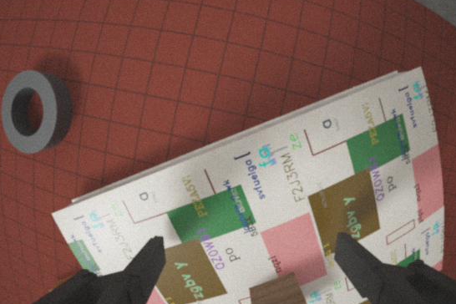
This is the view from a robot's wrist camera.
do i go right to grab the book at <275, 212>? Answer yes or no.
Answer: Yes.
do i go right to grab the roll of tape at <53, 111>? Answer yes or no.
Answer: No.
do i go right to grab pixel <197, 174>? Answer yes or no.
Answer: No.
